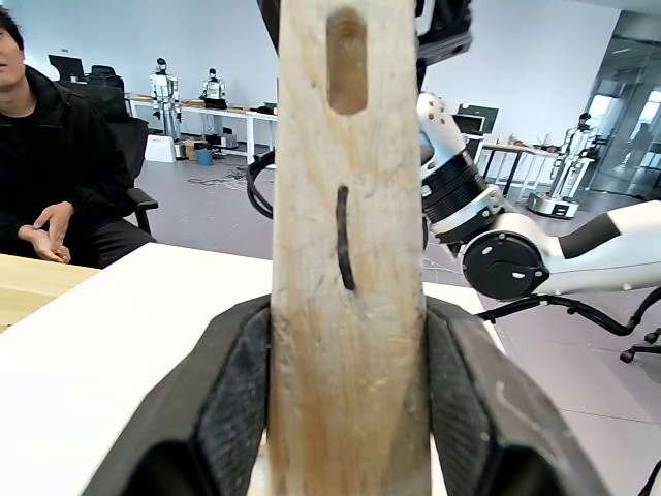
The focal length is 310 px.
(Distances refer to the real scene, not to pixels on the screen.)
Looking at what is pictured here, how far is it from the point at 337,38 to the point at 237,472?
0.103 metres

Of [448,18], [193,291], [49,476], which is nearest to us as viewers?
[448,18]

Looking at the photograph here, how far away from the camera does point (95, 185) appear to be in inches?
38.77

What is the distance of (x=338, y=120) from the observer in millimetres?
78

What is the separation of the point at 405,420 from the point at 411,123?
73mm

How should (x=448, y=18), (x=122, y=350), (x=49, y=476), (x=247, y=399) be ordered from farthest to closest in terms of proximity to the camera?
(x=122, y=350) > (x=49, y=476) > (x=448, y=18) > (x=247, y=399)

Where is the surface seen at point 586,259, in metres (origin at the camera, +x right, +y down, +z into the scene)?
(0.224, -0.011, 0.285)

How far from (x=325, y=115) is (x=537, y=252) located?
10.90 inches

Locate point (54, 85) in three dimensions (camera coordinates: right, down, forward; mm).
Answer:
(-843, -551, 908)

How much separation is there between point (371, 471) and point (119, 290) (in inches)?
22.78

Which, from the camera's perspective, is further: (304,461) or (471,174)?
(471,174)

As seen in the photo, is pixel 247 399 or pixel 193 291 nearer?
pixel 247 399

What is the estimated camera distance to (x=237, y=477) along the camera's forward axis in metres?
0.062

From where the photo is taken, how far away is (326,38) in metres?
0.077

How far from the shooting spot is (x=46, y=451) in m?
0.291

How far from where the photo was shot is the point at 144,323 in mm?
458

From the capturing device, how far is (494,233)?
28.9cm

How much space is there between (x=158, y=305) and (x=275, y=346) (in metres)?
0.502

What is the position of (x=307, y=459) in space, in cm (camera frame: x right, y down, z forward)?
(-0.8, 4.5, 7.6)

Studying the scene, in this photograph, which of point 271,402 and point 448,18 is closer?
point 271,402

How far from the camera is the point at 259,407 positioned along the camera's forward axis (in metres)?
0.072

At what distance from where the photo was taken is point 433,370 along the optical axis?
0.243 ft

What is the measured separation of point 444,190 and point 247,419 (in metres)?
0.266
